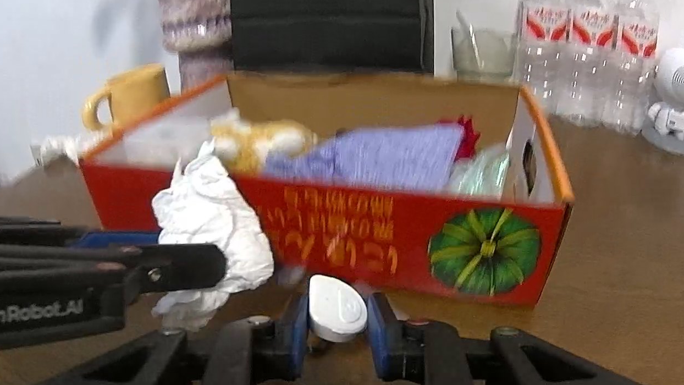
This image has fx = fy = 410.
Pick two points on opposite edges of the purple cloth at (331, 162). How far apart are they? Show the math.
True size ≈ 12.8 cm
Endpoints: (264, 166), (454, 157)
Size in pixels = √((454 - 264)² + (166 - 157)²) = 190 px
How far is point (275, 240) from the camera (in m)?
0.24
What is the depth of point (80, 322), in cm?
8.5
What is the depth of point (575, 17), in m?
0.40
